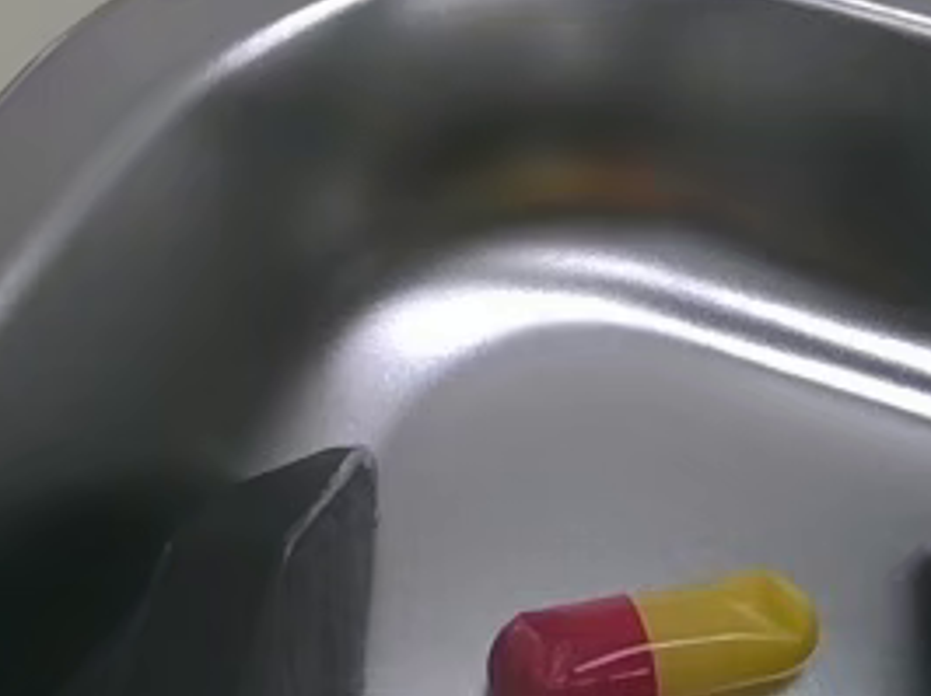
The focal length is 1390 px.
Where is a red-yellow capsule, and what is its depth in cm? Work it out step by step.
Pixel: (593, 666)
Opposite edges: (492, 687), (814, 617)
Apparent span = √((814 − 492)² + (687 − 617)²) = 330 px
Actual span ≈ 2.3 cm
Distance = focal length × actual span / apparent span = 1390 × 2.3 / 330 = 9.7 cm
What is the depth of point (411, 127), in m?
0.11
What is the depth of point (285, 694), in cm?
7.7
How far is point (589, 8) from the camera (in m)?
0.11
